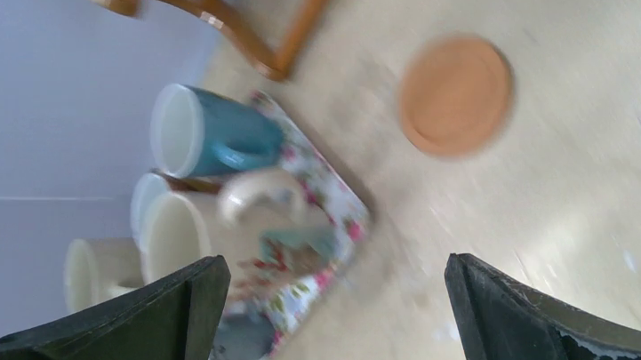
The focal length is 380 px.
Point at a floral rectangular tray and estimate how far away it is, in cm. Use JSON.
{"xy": [285, 306], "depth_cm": 40.2}
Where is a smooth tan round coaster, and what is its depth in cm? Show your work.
Position in the image: (456, 88)
Endpoints: (455, 37), (455, 155)
Size in the image = 155 − 37 = 118 px
Physical size ≈ 8.7 cm
Distance from the camera = focal length × physical size / size in the image = 380 × 8.7 / 118 = 28.0 cm
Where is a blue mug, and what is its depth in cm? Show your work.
Position in the image: (215, 139)
Endpoints: (151, 124), (279, 154)
Size in the image = √((279 − 151)² + (154 − 124)²) = 131 px
Physical size ≈ 12.2 cm
Distance from the camera = focal length × physical size / size in the image = 380 × 12.2 / 131 = 35.4 cm
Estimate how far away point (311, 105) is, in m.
0.382
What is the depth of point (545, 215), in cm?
25.1
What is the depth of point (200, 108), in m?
0.318
